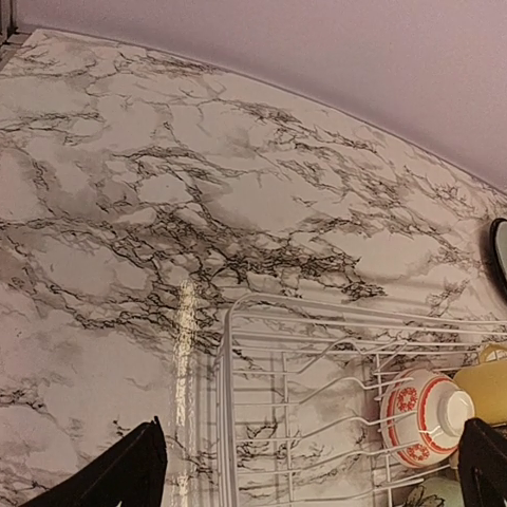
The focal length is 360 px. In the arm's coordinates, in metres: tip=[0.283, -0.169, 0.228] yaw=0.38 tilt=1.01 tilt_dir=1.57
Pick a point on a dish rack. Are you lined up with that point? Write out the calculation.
Dish rack: pixel (304, 369)
Where the gripper would land if it went straight down: (182, 430)
Offset right in the picture ≈ 0.103 m
Offset up in the picture ≈ 0.060 m
Picture right, in the arm's axes = (cos(yaw), sin(yaw)) = (cos(0.38), sin(0.38)) = (0.929, 0.371)
Picture up, in the arm's axes = (-sin(yaw), cos(yaw)) = (-0.371, 0.929)
Move = offset right * picture right + offset up * picture up = 0.103 * (0.929, 0.371) + 0.060 * (-0.371, 0.929) = (0.073, 0.094) m
Goal = tip + move = (0.283, -0.169) + (0.073, 0.094) = (0.356, -0.075) m
Distance to move = sqrt(0.073^2 + 0.094^2) = 0.119 m
Lined up (within 0.02 m)? 0.119 >= 0.02, so no
